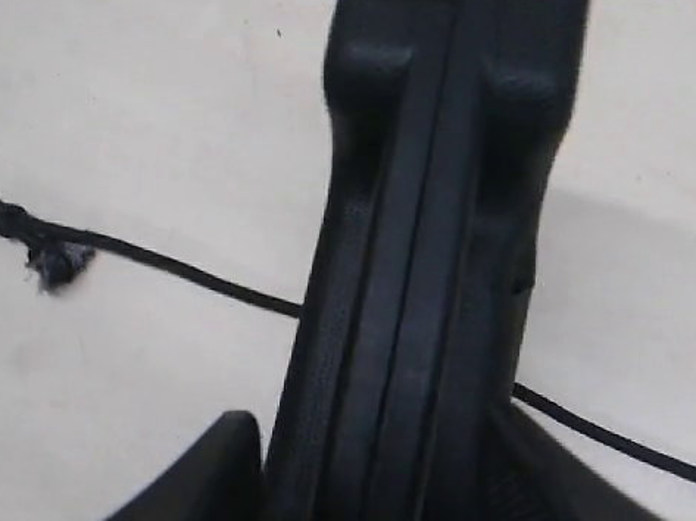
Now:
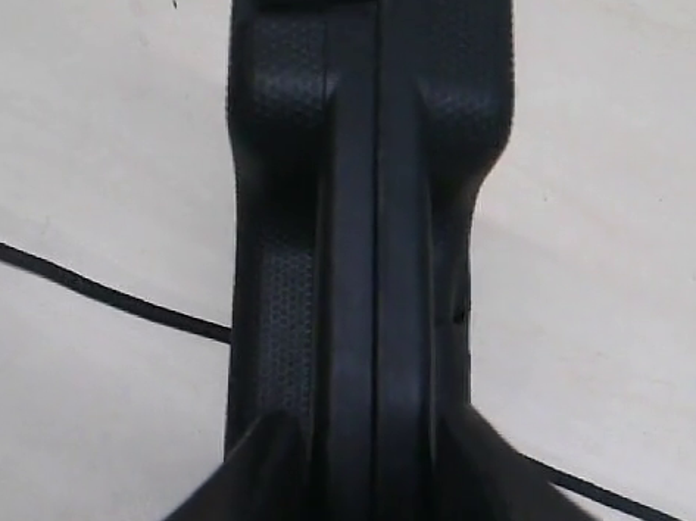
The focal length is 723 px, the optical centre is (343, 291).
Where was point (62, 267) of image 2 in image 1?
[187, 266]
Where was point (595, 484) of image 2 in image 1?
[693, 465]
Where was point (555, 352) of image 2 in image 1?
[648, 332]
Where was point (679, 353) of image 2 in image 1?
out of view
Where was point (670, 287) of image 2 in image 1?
out of view
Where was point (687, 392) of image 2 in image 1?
out of view
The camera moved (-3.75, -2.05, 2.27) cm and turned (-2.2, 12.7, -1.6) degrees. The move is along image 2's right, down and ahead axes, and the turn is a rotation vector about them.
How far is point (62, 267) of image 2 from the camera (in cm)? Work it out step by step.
In image 1: (187, 266)
Lens distortion: small
Without the rotation = (187, 266) rotated by (2.2, -12.7, 1.6) degrees = (8, 228)
Parallax in x = 8 - 62 = -54 px
Pixels from centre = 8 - 343 = -335 px
Depth = (focal length · move right - pixels from centre · move ahead) / parallax = (723 · (-3.75) - (-335) · 2.27) / (-54) = (-2711.25 - (-760.45)) / (-54) = -1950.8 / (-54) = 36.1 cm
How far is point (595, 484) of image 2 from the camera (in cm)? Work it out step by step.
In image 1: (693, 465)
Lens distortion: small
Without the rotation = (693, 465) rotated by (2.2, -12.7, 1.6) degrees = (506, 431)
Parallax in x = 506 - 595 = -89 px
Pixels from centre = 506 - 343 = 163 px
Depth = (focal length · move right - pixels from centre · move ahead) / parallax = (723 · (-3.75) - 163 · 2.27) / (-89) = (-2711.25 - 370.01) / (-89) = -3081.26 / (-89) = 34.6 cm
